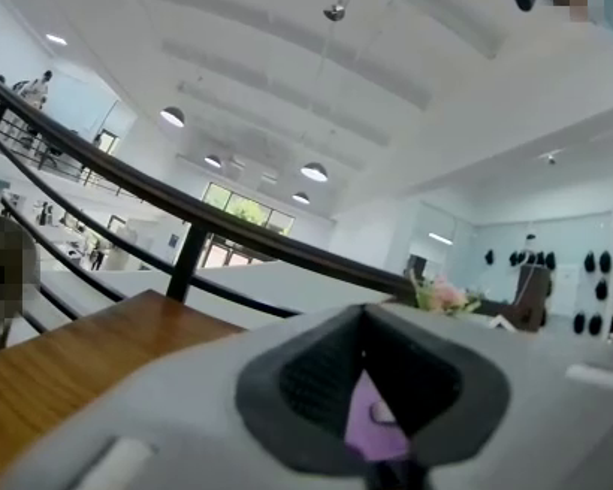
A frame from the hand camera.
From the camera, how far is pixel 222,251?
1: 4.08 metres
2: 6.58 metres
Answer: 2
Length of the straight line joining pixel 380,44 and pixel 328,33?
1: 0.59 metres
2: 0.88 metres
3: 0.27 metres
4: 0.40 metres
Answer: 2
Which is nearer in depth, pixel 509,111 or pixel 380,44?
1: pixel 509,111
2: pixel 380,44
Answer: 1
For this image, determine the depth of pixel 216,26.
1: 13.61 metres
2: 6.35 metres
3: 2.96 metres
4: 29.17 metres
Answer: 3
